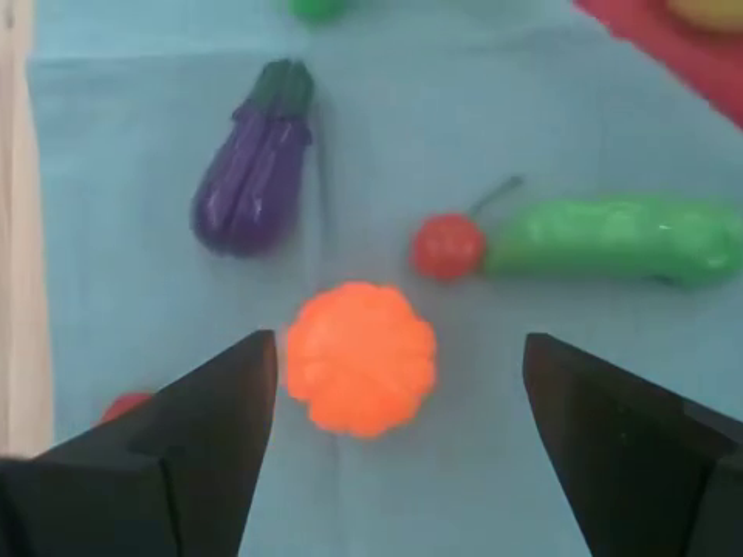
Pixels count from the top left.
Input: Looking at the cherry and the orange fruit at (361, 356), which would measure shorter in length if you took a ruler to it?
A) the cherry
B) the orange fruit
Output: A)
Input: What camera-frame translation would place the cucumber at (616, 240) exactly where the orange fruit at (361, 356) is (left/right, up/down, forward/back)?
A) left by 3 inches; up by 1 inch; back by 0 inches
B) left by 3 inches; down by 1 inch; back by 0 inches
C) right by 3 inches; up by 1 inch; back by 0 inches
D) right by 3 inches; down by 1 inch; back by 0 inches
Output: B)
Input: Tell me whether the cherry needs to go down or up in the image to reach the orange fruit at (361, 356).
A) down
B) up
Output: A)
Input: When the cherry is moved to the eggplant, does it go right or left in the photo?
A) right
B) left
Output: B)
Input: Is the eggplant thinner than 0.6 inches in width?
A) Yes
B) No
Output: B)
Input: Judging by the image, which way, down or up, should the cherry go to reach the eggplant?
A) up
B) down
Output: A)
